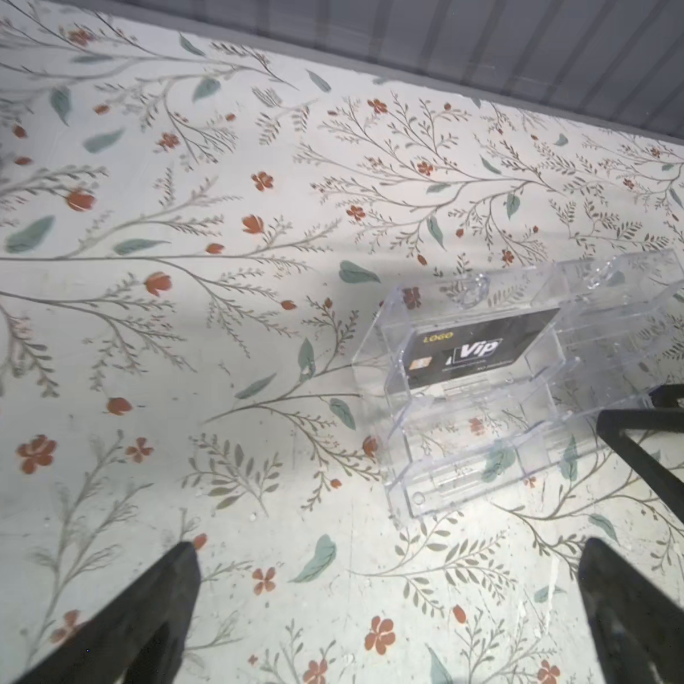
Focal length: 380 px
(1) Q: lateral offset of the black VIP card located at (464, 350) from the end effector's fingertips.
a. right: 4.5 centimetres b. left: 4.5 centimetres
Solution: a
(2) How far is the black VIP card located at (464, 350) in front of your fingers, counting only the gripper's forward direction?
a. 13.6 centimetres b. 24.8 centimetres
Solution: a
